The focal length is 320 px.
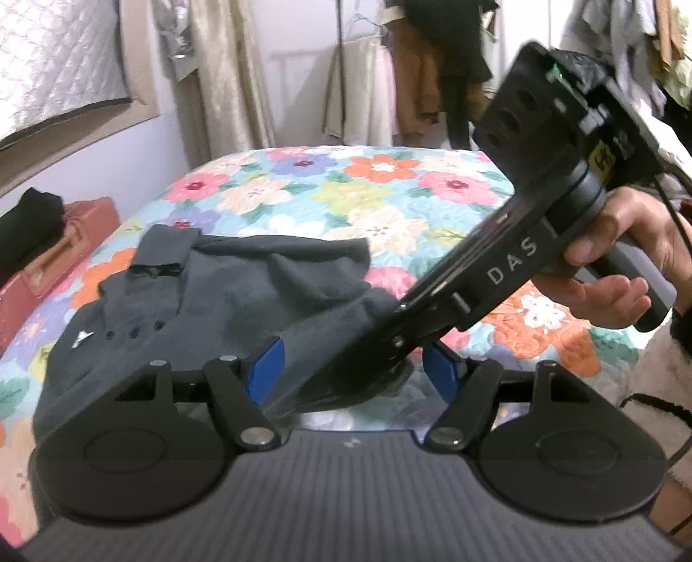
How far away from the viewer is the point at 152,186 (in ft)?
3.895

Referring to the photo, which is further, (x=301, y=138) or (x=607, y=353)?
(x=301, y=138)

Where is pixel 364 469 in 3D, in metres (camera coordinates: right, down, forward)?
(0.003, 0.035, 0.053)

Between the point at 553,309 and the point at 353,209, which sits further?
the point at 353,209

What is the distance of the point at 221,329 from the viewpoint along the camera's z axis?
303 mm

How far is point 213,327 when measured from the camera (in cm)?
30.4

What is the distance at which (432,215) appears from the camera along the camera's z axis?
485mm

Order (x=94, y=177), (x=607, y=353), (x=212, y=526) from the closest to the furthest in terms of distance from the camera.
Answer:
(x=212, y=526) → (x=607, y=353) → (x=94, y=177)

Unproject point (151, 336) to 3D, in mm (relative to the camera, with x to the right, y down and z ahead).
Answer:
(-205, 59, 295)

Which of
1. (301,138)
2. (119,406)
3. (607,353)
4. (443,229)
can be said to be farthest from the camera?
(301,138)

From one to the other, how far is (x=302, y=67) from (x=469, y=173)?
106.0cm

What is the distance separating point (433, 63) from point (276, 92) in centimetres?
75.2

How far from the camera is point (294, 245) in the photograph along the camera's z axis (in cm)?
39.0

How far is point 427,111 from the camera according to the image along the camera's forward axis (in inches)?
41.52

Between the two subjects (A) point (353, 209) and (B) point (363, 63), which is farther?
(B) point (363, 63)

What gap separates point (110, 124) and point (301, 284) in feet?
3.870

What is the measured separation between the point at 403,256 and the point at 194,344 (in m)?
0.262

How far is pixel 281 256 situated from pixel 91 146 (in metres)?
1.059

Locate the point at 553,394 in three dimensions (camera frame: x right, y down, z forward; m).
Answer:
(0.060, 0.033, 0.078)

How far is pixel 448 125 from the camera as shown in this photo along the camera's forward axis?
1085mm

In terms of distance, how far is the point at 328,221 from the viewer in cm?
48.9

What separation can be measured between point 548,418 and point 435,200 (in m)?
0.504

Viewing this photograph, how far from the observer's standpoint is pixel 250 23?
1033mm
